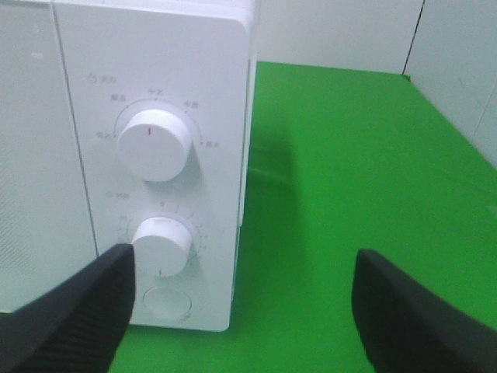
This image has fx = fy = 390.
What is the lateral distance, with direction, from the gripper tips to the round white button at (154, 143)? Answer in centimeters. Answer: Left: 4.7 centimeters.
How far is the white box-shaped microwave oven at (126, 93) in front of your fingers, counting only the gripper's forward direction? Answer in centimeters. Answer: About 10.1 centimeters.
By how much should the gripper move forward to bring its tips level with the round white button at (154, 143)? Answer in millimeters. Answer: About 91 millimeters.
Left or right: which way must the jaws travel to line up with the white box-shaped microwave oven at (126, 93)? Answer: Left.
